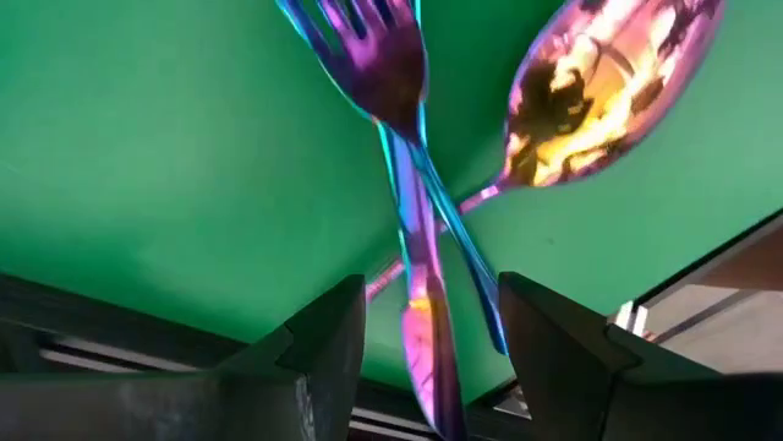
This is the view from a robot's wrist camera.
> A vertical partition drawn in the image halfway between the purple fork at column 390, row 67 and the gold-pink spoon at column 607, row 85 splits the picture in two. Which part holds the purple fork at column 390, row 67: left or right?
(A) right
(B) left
B
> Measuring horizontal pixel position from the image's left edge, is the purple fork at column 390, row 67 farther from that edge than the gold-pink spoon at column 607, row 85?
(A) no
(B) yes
A
